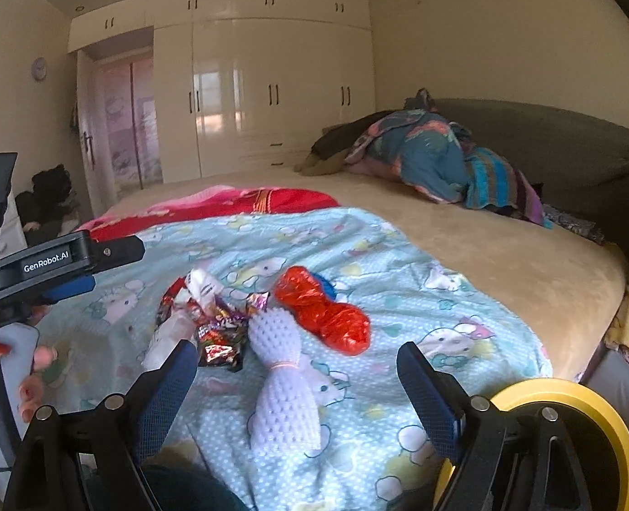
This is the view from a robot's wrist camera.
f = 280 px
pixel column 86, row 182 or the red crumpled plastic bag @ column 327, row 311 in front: the red crumpled plastic bag @ column 327, row 311
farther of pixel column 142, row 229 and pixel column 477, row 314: pixel column 142, row 229
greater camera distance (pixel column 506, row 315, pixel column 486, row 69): pixel column 486, row 69
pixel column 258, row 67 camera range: 91.5 inches
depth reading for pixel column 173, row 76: 81.0 inches
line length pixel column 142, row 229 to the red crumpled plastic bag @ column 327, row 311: 23.9 inches
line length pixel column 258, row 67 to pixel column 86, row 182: 80.9 inches
